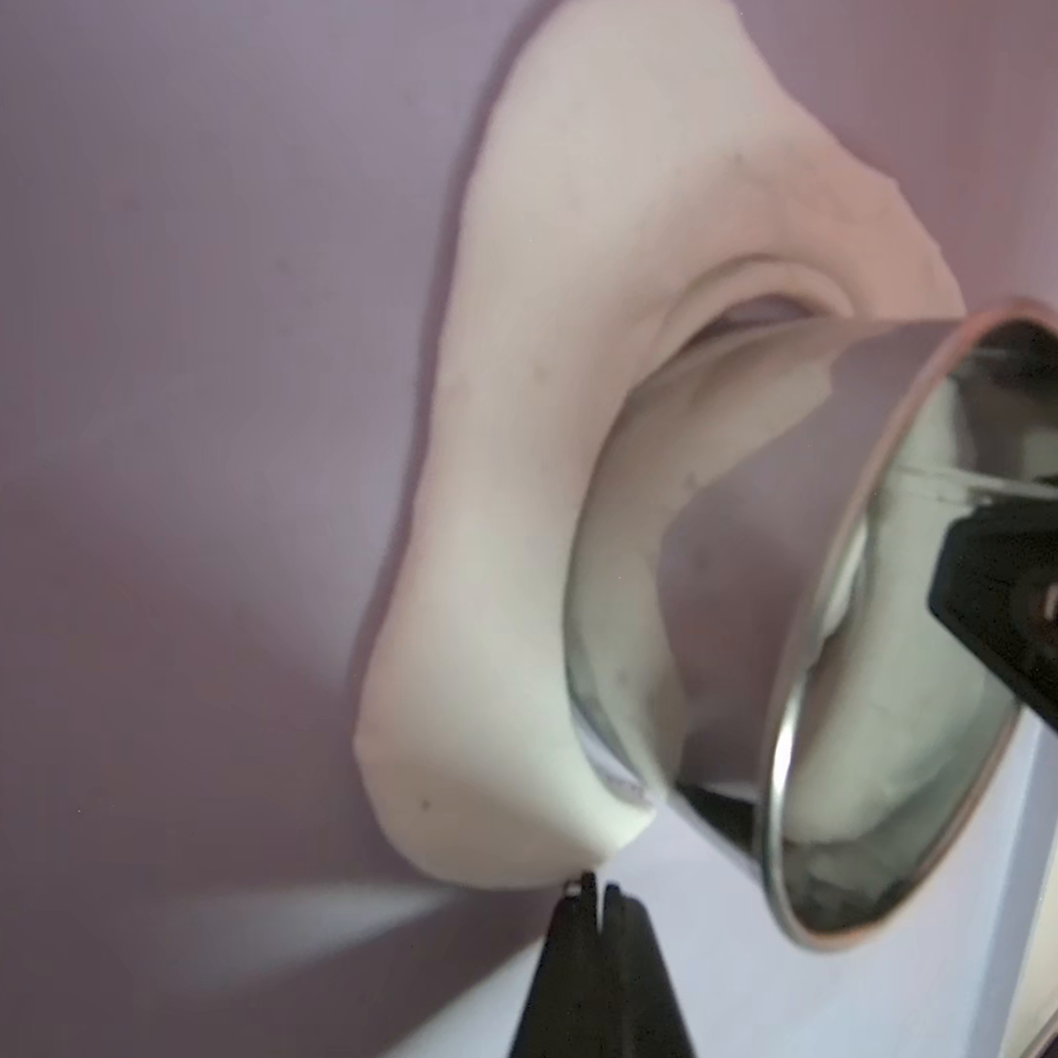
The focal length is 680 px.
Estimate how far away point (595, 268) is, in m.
0.07
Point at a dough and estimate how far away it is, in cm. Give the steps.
Position in the image: (498, 543)
Edge pixels: (366, 787), (792, 99)
Size in the image = √((792 − 366)² + (787 − 99)²) = 809 px
Real size ≈ 9.2 cm
Distance from the camera = focal length × real size / size in the image = 680 × 9.2 / 809 = 7.7 cm
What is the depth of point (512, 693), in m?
0.09
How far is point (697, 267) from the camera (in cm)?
8.2
